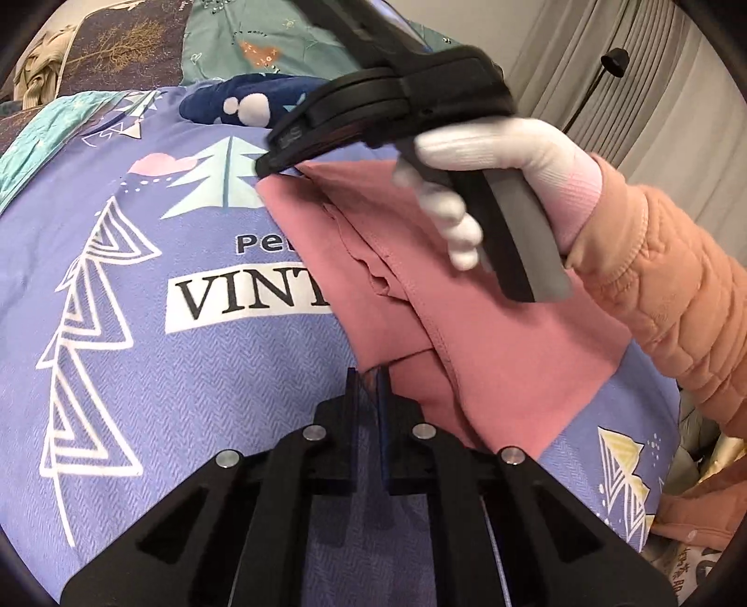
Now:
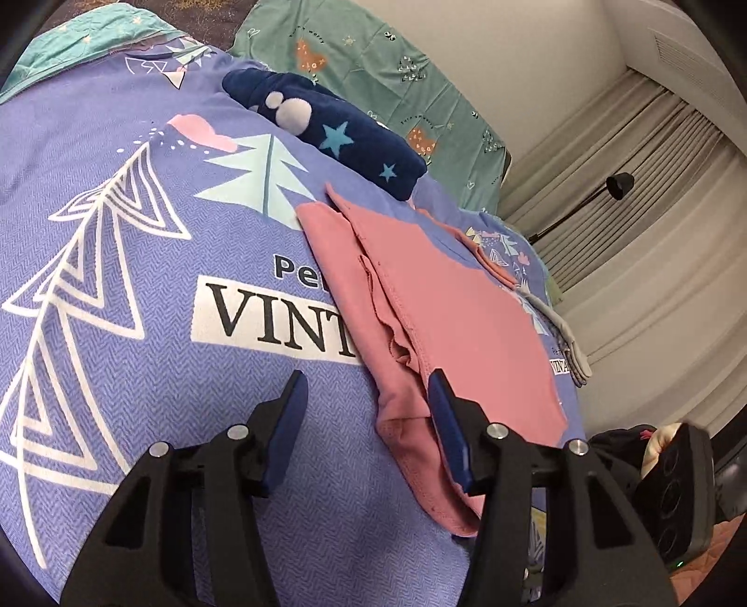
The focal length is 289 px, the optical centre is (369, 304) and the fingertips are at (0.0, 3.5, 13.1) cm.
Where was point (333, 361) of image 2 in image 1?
[304, 313]
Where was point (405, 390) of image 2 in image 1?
[394, 325]
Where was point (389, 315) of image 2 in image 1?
[363, 249]
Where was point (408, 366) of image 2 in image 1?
[391, 296]
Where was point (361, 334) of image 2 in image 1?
[330, 277]
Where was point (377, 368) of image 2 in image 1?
[354, 308]
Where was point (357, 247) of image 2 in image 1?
[321, 199]
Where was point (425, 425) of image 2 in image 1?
[426, 360]
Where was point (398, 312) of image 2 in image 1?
[371, 243]
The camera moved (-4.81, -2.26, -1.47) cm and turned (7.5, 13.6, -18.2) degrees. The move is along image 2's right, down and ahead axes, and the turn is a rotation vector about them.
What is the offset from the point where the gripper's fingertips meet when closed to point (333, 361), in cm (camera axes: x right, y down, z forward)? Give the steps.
In image 1: (304, 313)
Lens distortion: small
Without the rotation = (304, 313) rotated by (-7.5, -13.6, 18.2) degrees = (221, 319)
Shift in x = 221 − 333 = -112 px
Pixels from centre = 221 − 369 = -148 px
Depth = (focal length × move right − pixels from centre × move ahead) / shift = (289 × (-4.81) − (-148) × (-1.47)) / (-112) = (-1390.09 − 217.56) / (-112) = -1607.65 / (-112) = 14.4 cm
Right of the camera = (x − centre x) × depth / focal length = (333 − 369) × 14.4 / 289 = -1.8 cm
Down from the camera = (y − centre y) × depth / focal length = (361 − 304) × 14.4 / 289 = 2.8 cm
Offset = (right, down, depth) − fingertips = (-1.8, 2.8, 14.4) − (0.0, 3.5, 13.1) = (-1.8, -0.7, 1.3) cm
Is that point where the fingertips would close? maybe
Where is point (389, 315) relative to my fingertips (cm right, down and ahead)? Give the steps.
In image 1: (363, 249)
Lens distortion: small
Without the rotation = (363, 249) rotated by (-7.5, -13.6, 18.2) degrees = (306, 276)
Shift in x = 306 − 389 = -83 px
Pixels from centre = 306 − 369 = -63 px
Depth = (focal length × move right − pixels from centre × move ahead) / shift = (289 × (-4.81) − (-63) × (-1.47)) / (-83) = (-1390.09 − 92.61) / (-83) = -1482.7 / (-83) = 17.9 cm
Right of the camera = (x − centre x) × depth / focal length = (389 − 369) × 17.9 / 289 = 1.2 cm
Down from the camera = (y − centre y) × depth / focal length = (315 − 304) × 17.9 / 289 = 0.7 cm
Offset = (right, down, depth) − fingertips = (1.2, 0.7, 17.9) − (0.0, 3.5, 13.1) = (1.2, -2.8, 4.8) cm
Is that point where the fingertips would close? no
